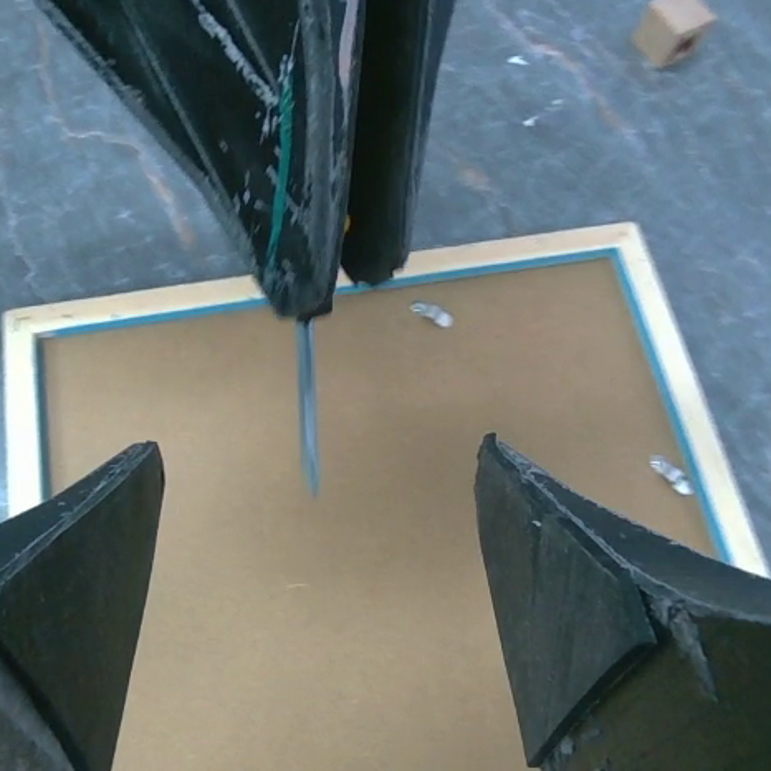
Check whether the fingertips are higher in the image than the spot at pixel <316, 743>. Yes.
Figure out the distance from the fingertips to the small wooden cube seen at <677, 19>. That's about 16.5 in.
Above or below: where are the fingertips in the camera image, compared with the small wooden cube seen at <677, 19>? In the camera image, the fingertips are below the small wooden cube seen at <677, 19>.
